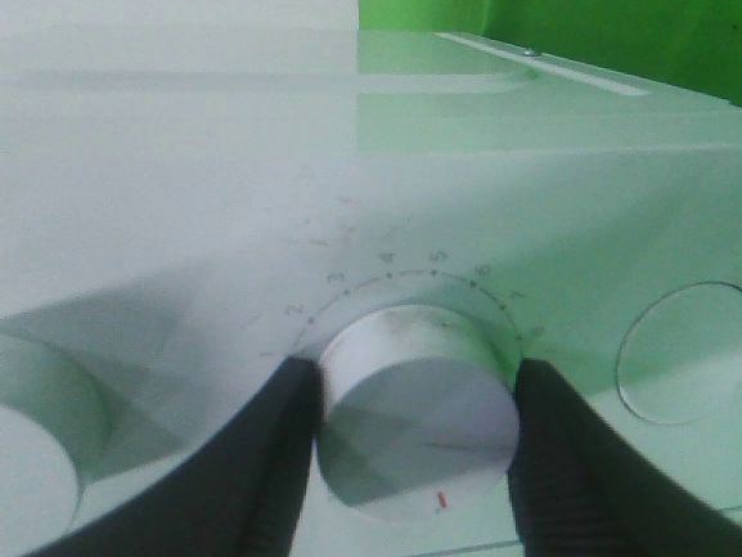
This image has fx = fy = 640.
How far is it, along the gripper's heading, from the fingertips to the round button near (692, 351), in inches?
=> Roughly 0.5 in.
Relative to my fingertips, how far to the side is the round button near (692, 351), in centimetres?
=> Around 5.7 cm right.
